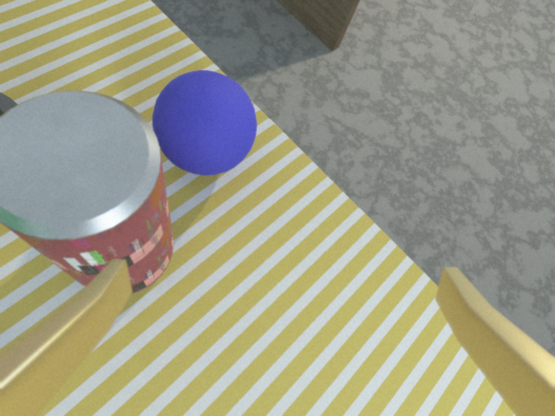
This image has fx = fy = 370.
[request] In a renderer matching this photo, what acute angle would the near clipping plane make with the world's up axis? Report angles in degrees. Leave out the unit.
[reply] 64
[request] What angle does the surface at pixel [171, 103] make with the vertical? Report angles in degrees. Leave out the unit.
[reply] 51
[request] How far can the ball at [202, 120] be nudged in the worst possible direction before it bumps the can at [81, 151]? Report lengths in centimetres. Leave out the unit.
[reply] 3
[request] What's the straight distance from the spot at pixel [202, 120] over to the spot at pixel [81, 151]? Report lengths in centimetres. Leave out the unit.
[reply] 9
